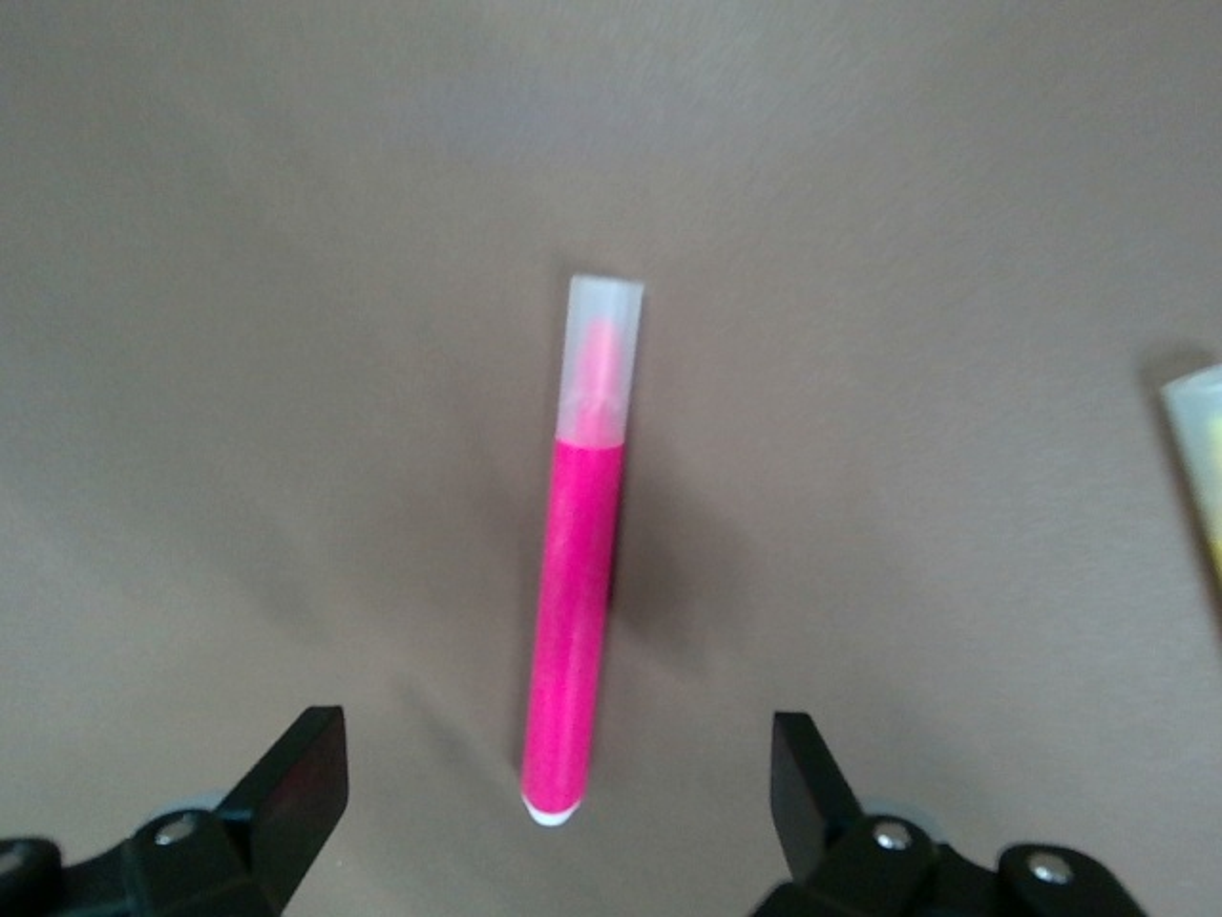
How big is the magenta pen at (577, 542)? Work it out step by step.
Real size ~ 13.2 cm
Edge pixels: (545, 824), (607, 280)
Size in pixels = sqrt((607 - 545)**2 + (824 - 280)**2) = 548 px
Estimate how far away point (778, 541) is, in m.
0.17
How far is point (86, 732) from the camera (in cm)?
20.2
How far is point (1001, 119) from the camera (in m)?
0.15
